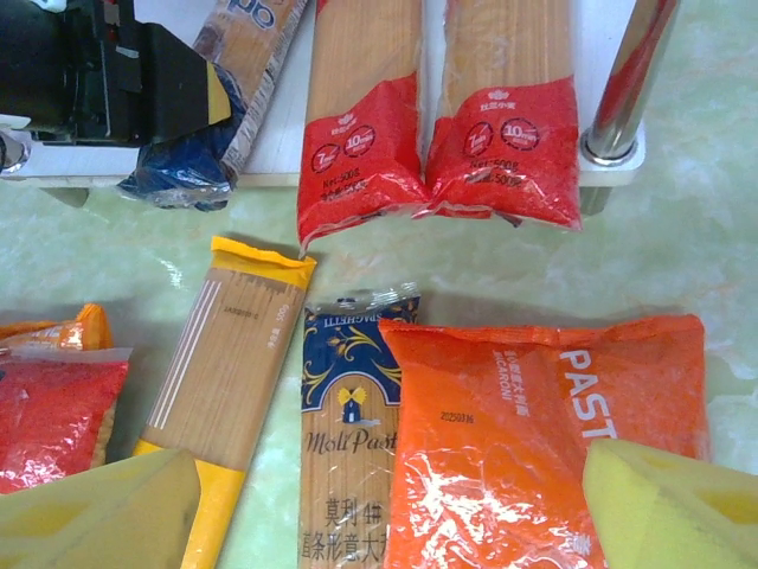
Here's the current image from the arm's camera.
Does `assert z(the shiny shelf leg at column 622, row 83) >= z(the yellow pack at column 231, row 356)` pass, with z the distance along the camera's optical axis?
(a) yes
(b) no
=> b
If the camera turned toward the shiny shelf leg at column 622, row 83 and badly overshot, from which edge of the view would the shiny shelf leg at column 622, row 83 leave, left or right?
(a) right
(b) left
=> b
If the yellow pack at column 231, row 356 were moved slightly rightward in the frame, would it get farther from the shiny shelf leg at column 622, row 83 in the image?
(a) no
(b) yes
=> a
If a wipe transition reveals the image starting from the right edge, is the gripper revealed after or before the yellow pack at column 231, row 356?
(a) after
(b) before
=> b
Would a line sliding down from the top of the photo reach the shiny shelf leg at column 622, row 83 before the yellow pack at column 231, row 356?
(a) yes
(b) no
=> a
